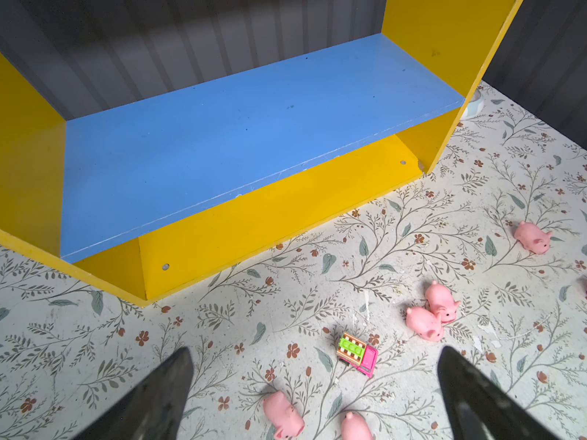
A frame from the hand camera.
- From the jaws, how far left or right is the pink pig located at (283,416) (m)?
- Left: 0.031 metres
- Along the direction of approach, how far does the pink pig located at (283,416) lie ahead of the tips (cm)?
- 8.2 centimetres
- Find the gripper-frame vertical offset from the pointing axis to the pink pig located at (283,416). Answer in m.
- Down: 0.196 metres
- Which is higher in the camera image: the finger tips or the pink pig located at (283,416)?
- The finger tips
